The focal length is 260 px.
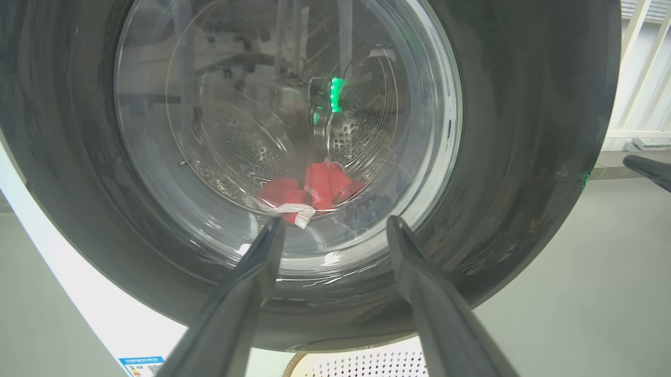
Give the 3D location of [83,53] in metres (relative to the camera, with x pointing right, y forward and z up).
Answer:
(-0.204, 0.193, 0.105)

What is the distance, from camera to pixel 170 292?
0.263 m

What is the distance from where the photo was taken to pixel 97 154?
0.227 metres

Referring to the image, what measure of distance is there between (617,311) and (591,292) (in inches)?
2.39

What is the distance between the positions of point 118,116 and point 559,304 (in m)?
0.874

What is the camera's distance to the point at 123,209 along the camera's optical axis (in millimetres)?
248

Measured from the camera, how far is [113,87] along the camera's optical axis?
0.741ft

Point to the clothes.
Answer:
(309, 191)

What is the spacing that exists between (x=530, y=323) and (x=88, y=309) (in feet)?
2.582

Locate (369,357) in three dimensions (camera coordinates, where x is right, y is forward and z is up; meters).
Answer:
(0.053, 0.396, -0.277)

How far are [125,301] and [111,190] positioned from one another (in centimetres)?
17.4

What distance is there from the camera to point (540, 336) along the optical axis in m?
0.505

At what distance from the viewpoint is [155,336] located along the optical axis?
13.76 inches

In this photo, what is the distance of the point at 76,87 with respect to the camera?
200 mm

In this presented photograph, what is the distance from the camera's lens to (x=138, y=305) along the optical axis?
32.1 cm
